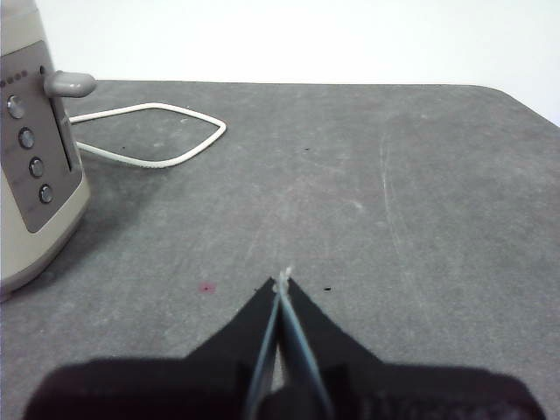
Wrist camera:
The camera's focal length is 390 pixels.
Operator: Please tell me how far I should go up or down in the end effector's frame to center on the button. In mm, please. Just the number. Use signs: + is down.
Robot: -43
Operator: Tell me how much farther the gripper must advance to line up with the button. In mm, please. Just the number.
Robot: 131
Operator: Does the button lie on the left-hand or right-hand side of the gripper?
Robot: left
